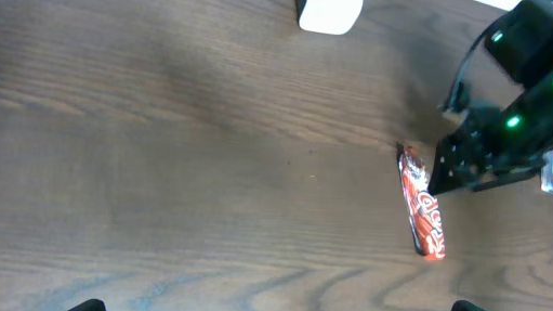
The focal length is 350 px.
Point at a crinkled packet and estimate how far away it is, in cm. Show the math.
Location: (421, 202)
Edge pixels: (409, 146), (434, 260)
Apparent size = sqrt((434 - 409)^2 + (260 - 146)^2) = 117 px
Actual size: about 17.8 cm
Distance = focal length * actual size / apparent size = 350 * 17.8 / 117 = 53.2 cm
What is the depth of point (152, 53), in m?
0.459
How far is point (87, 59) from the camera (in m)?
0.431
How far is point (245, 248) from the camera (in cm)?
44.1
